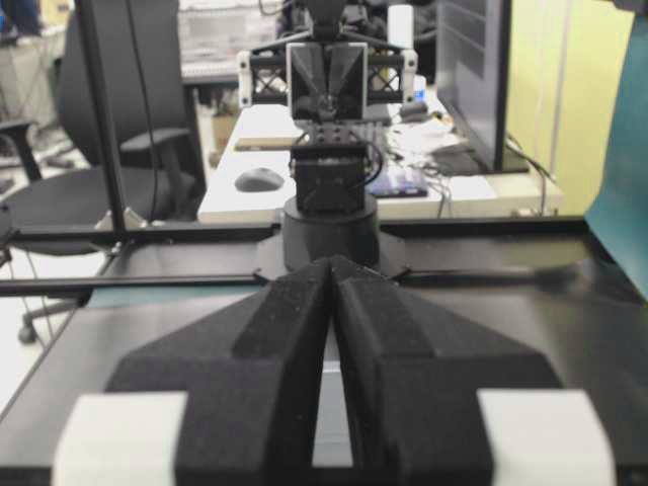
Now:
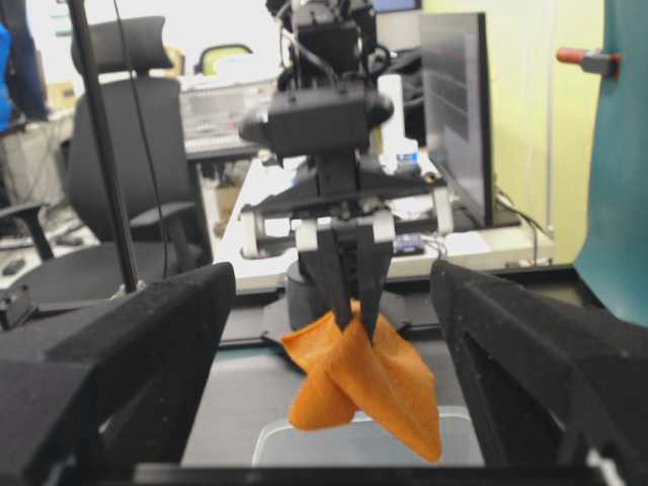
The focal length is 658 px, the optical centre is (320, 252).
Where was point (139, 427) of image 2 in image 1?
on the gripper
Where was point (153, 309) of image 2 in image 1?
on the gripper
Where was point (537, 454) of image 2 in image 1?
on the gripper
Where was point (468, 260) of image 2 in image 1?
[472, 206]
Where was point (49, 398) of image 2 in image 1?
on the gripper
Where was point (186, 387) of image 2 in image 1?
on the gripper
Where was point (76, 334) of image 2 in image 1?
on the gripper
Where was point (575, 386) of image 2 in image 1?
on the gripper
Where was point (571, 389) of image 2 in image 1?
on the gripper
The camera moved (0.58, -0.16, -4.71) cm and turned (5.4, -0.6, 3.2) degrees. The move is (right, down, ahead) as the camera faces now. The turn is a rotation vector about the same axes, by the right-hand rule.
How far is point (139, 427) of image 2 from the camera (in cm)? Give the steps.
Match in image 1: it moves with the camera, so can't triangulate
Estimated depth ≈ 11.8 cm
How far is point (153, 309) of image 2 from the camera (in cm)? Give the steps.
Match in image 1: it moves with the camera, so can't triangulate
Estimated depth ≈ 11.4 cm
